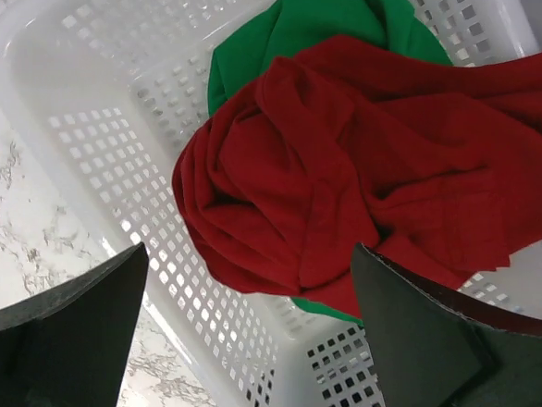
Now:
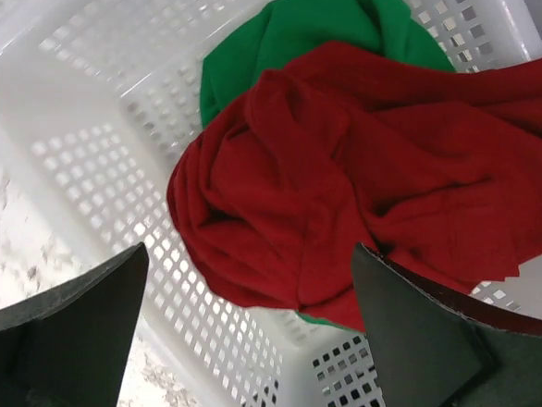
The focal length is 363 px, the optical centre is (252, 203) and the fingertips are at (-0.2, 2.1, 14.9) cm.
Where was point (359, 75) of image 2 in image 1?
[364, 67]
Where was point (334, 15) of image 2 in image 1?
[341, 11]
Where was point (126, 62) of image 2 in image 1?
[139, 48]
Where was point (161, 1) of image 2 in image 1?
out of view
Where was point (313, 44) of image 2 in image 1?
[320, 38]
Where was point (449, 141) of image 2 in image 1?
[449, 129]
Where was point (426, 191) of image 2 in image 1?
[426, 177]
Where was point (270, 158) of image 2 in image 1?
[278, 141]
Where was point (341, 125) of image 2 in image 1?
[347, 111]
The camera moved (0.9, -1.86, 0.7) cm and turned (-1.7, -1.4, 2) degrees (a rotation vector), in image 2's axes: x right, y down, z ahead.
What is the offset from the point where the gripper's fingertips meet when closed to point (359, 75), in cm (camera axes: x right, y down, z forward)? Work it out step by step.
Match in image 1: (364, 67)
Lens distortion: small
With the camera's turn undone = (364, 67) rotated by (1.7, 1.4, -2) degrees = (370, 49)
Disparity in y = 49 − 75 = -26 px
Pixels from centre = 49 − 203 = -154 px
Depth = (focal length × move down − pixels from centre × move ahead) / disparity = (363 × (-1.86) − (-154) × 0.7) / (-26) = (-675.18 − (-107.8)) / (-26) = -567.38 / (-26) = 21.8 cm
Right of the camera = (x − centre x) × depth / focal length = (359 − 252) × 21.8 / 363 = 6.4 cm
Down from the camera = (y − centre y) × depth / focal length = (75 − 203) × 21.8 / 363 = -7.7 cm
Offset = (right, down, depth) − fingertips = (6.4, -7.7, 21.8) − (-0.2, 2.1, 14.9) = (6.6, -9.8, 6.9) cm
Between the fingers? no
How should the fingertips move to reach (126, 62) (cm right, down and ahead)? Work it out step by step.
Match in image 1: (139, 48)
Lens distortion: small
With the camera's turn undone = (139, 48) rotated by (1.7, 1.4, -2) degrees = (142, 40)
Disparity in y = 40 − 62 = -22 px
Pixels from centre = 40 − 203 = -163 px
Depth = (focal length × move down − pixels from centre × move ahead) / disparity = (363 × (-1.86) − (-163) × 0.7) / (-22) = (-675.18 − (-114.1)) / (-22) = -561.08 / (-22) = 25.5 cm
Right of the camera ≈ -9.0 cm
Down from the camera ≈ -10.0 cm
Offset = (right, down, depth) − fingertips = (-9.0, -10.0, 25.5) − (-0.2, 2.1, 14.9) = (-8.8, -12.1, 10.6) cm
Between the fingers? no
